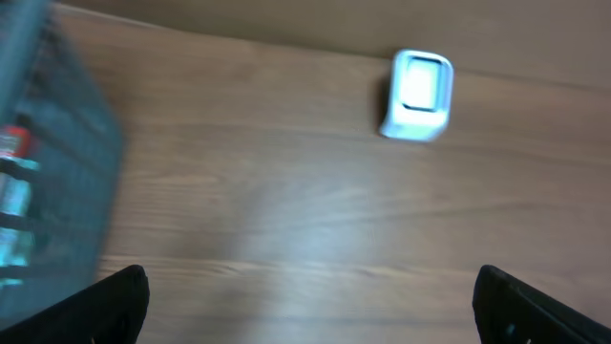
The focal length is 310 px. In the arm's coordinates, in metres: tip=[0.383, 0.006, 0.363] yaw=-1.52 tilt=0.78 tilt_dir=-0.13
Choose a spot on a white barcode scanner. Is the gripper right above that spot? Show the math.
White barcode scanner: at (416, 118)
Spot straight below the gripper: (259, 274)
Error right in the picture ~ 0.228 m
Error up in the picture ~ 0.232 m
Picture right, in the arm's axes = (cos(yaw), sin(yaw)) = (cos(-1.52), sin(-1.52)) = (0.051, -0.999)
Picture up, in the arm's axes = (-sin(yaw), cos(yaw)) = (0.999, 0.051)
Move = error right * picture right + error up * picture up = 0.228 * (0.051, -0.999) + 0.232 * (0.999, 0.051) = (0.243, -0.216) m
New position = tip + move = (0.383, 0.006) + (0.243, -0.216) = (0.626, -0.210) m
Length of the move = sqrt(0.243**2 + (-0.216)**2) = 0.325 m
Lined up (within 0.02 m)? 0.325 >= 0.02, so no
